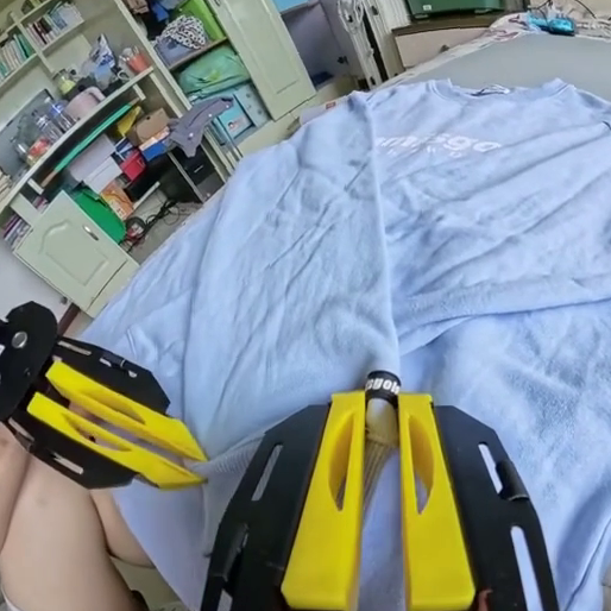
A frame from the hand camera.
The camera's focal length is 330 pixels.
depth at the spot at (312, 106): 256.6 centimeters
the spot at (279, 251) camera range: 33.8 centimeters
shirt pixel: (479, 230)
